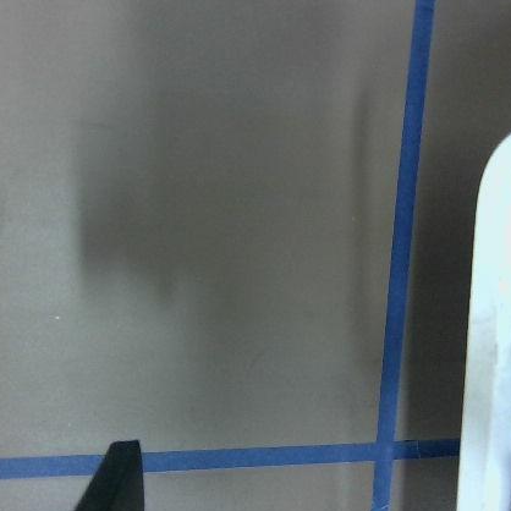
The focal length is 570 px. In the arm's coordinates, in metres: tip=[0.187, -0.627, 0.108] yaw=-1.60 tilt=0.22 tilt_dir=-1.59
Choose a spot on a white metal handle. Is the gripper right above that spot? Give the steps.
White metal handle: pixel (499, 319)
Going straight down, the gripper lands at: (242, 342)
Error right in the picture ~ 0.034 m
Error up in the picture ~ 0.044 m
Picture right, in the arm's axes = (cos(yaw), sin(yaw)) = (cos(-1.60), sin(-1.60)) = (-0.029, -1.000)
Picture up, in the arm's axes = (-sin(yaw), cos(yaw)) = (1.000, -0.029)
Move = error right * picture right + error up * picture up = 0.034 * (-0.029, -1.000) + 0.044 * (1.000, -0.029) = (0.043, -0.035) m
New position = tip + move = (0.187, -0.627) + (0.043, -0.035) = (0.230, -0.662) m
Length of the move = sqrt(0.043**2 + (-0.035)**2) = 0.055 m
Lined up (within 0.02 m)? 0.055 >= 0.02, so no
